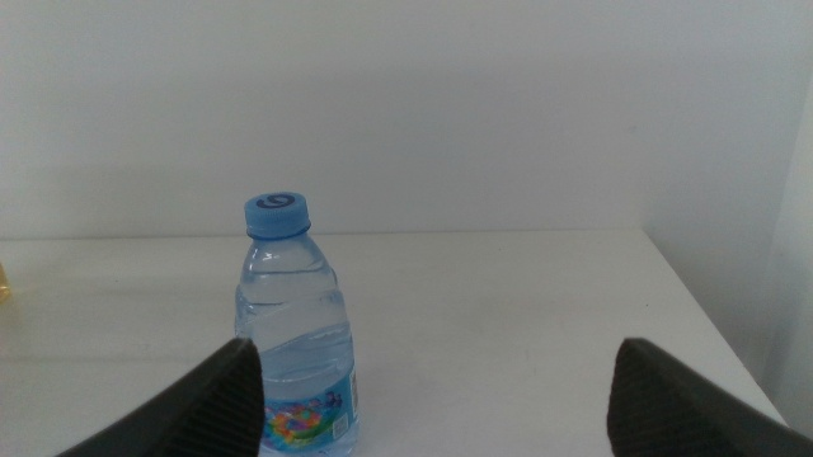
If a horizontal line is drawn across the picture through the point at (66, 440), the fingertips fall above it.
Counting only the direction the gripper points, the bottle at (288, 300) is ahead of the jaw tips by 0.172 m.
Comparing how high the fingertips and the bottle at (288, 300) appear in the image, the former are lower.
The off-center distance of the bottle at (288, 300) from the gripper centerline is 0.068 m to the left.
